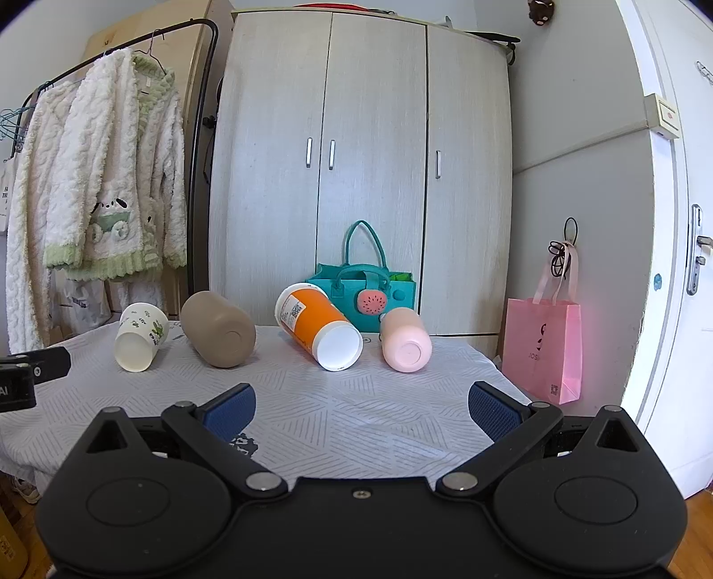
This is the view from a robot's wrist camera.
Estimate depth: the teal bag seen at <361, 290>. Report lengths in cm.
approximately 86.8 cm

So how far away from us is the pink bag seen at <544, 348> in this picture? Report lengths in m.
approximately 0.811 m

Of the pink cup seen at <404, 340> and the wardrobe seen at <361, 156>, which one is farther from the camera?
the wardrobe

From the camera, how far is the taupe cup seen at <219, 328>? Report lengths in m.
approximately 0.344 m

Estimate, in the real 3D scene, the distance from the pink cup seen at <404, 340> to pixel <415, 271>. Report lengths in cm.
approximately 74.3 cm

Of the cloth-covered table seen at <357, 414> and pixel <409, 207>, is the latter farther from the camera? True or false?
true

